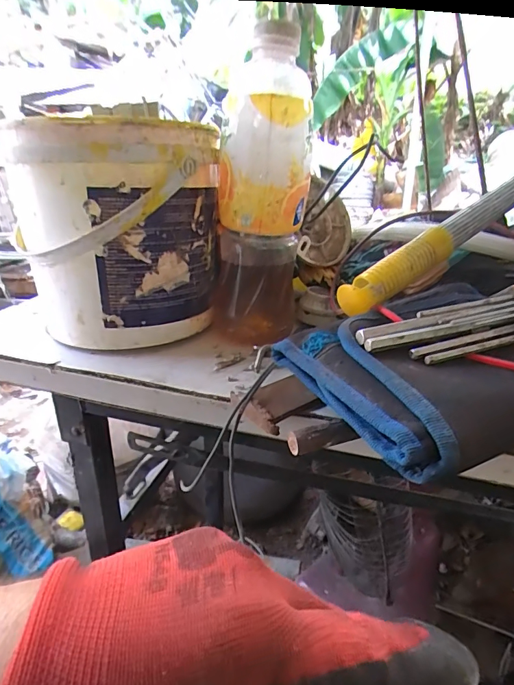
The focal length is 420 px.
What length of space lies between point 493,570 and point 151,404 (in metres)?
1.056

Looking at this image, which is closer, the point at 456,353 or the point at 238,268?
the point at 456,353

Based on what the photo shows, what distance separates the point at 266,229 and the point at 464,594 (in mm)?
1018

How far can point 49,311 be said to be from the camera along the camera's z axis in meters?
0.411

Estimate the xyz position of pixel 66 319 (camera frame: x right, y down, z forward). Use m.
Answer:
(-0.170, -0.021, 0.380)

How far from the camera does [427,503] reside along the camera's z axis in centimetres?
43.2

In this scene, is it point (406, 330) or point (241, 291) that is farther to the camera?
point (241, 291)

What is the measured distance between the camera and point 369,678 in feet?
0.444

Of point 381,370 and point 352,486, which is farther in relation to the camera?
point 352,486

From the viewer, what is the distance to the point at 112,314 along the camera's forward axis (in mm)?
371

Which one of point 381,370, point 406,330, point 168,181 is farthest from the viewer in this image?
point 168,181

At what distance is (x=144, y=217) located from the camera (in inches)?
13.30

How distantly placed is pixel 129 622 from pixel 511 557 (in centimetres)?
121.2

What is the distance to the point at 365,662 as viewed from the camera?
135mm

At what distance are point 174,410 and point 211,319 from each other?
0.431 feet

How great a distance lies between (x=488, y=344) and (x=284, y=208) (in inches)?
7.72

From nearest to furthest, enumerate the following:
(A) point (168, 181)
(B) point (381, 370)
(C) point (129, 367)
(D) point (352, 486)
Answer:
(B) point (381, 370), (A) point (168, 181), (C) point (129, 367), (D) point (352, 486)

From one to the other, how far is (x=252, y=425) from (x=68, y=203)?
0.740 ft

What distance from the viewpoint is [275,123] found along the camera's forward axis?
34.3 cm

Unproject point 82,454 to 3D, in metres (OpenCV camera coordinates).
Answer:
(-0.179, 0.115, 0.435)

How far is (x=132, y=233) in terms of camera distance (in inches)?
13.52

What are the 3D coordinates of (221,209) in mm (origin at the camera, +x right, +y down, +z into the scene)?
(-33, -121, 387)

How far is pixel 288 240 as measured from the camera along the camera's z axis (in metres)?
0.394
